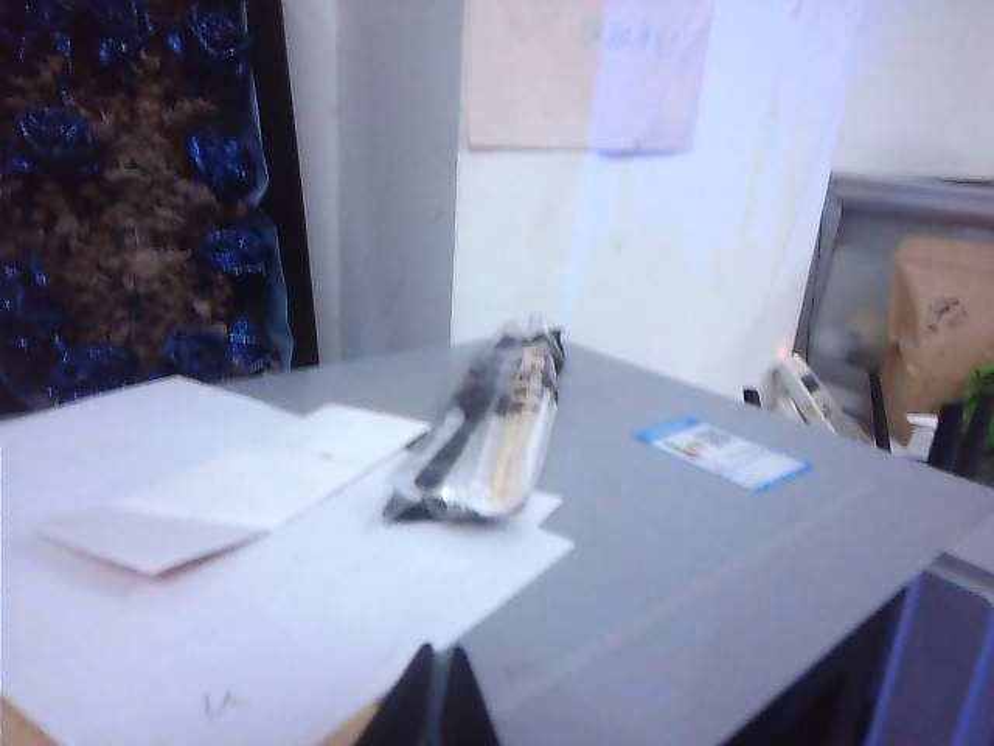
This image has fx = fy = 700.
[request] How far does the plastic-wrapped packet at x=482, y=428 sit from the gripper fingertips? (in millimetres) Roughly is fine. Answer in JSON.
[reply] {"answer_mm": 200}
